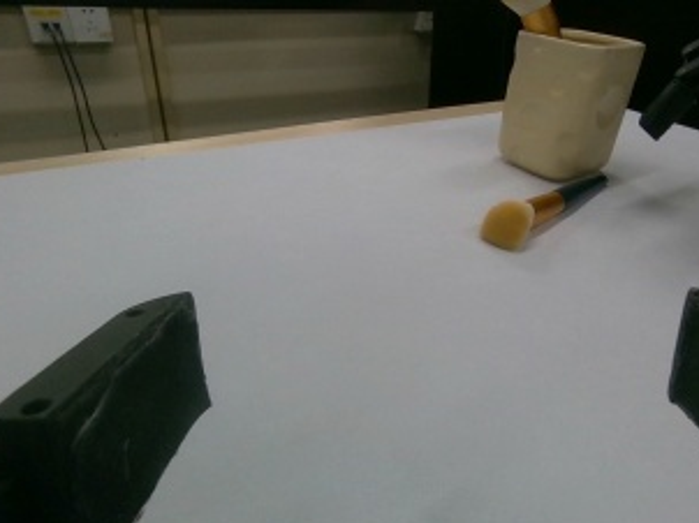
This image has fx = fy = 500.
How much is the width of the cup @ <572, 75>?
roughly 9.4cm
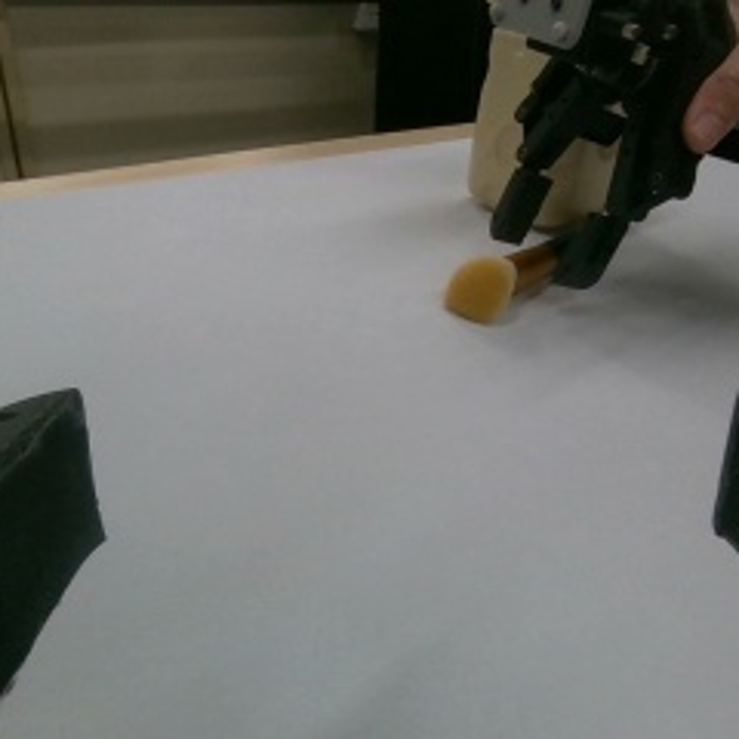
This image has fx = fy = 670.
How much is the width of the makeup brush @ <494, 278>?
roughly 2.3cm
